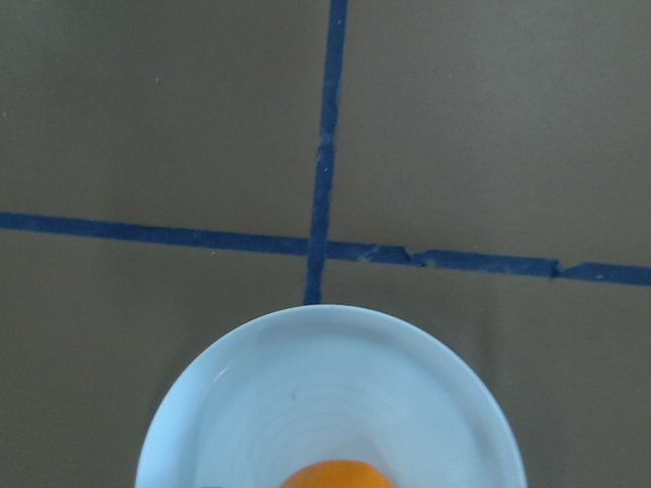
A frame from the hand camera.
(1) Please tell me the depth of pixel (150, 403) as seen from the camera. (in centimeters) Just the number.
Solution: 25.5
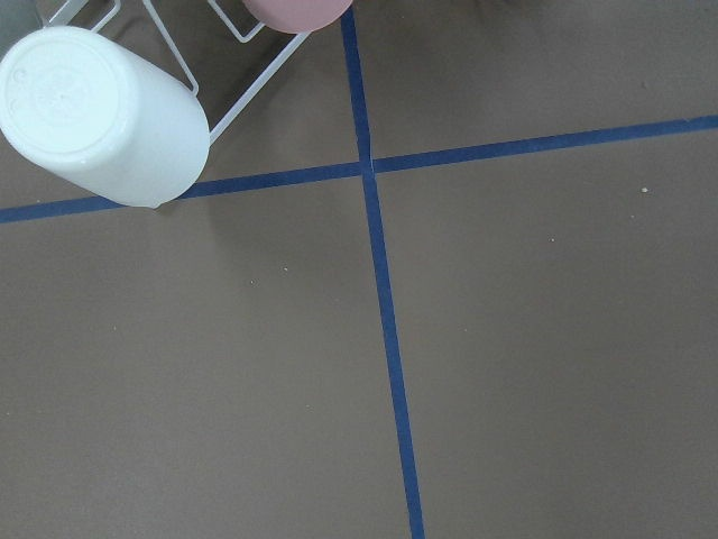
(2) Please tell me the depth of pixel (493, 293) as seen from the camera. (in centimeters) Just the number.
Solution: 37.4
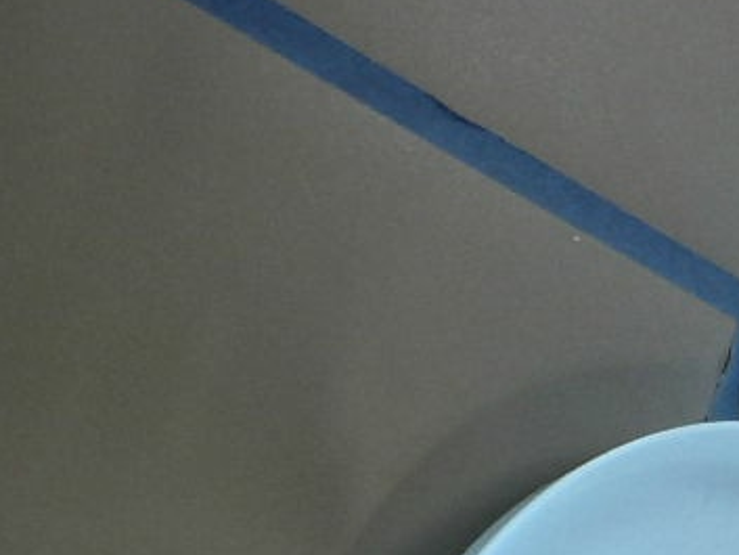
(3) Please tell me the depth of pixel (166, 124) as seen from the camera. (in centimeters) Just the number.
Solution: 19.5
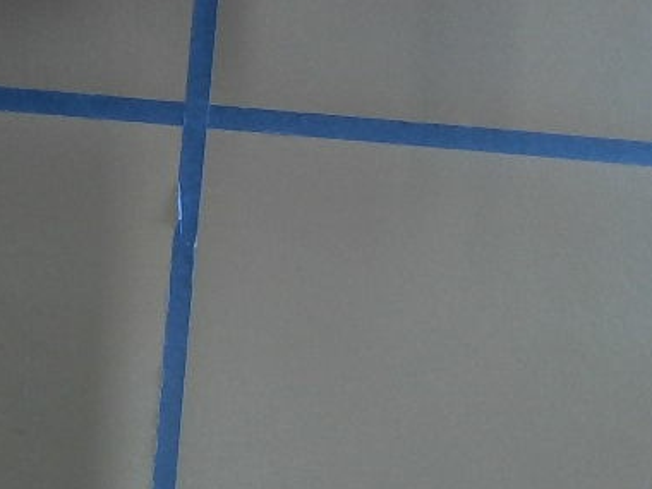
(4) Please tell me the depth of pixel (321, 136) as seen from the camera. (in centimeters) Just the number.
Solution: 33.0
